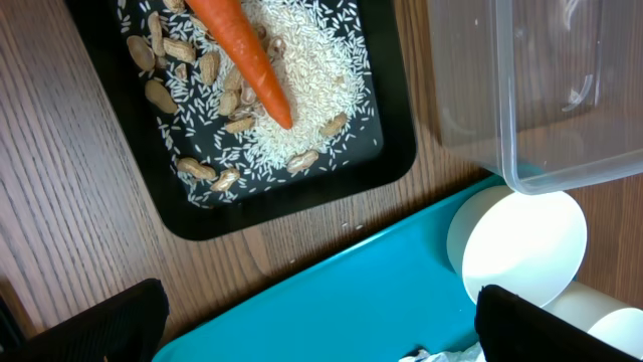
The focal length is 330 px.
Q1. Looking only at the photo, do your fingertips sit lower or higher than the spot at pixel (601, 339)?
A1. higher

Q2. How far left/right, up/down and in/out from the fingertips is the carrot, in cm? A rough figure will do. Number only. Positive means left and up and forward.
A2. +6, +7, +15

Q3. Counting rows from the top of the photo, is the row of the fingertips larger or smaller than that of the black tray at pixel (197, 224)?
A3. larger

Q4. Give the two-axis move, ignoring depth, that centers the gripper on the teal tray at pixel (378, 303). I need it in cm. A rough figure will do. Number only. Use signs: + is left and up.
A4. -5, -17

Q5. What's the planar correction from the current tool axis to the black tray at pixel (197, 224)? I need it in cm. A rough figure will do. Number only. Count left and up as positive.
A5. +9, -6

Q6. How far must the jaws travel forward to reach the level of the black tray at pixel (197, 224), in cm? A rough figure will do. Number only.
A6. 13

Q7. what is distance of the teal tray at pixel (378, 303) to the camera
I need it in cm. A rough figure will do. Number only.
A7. 31

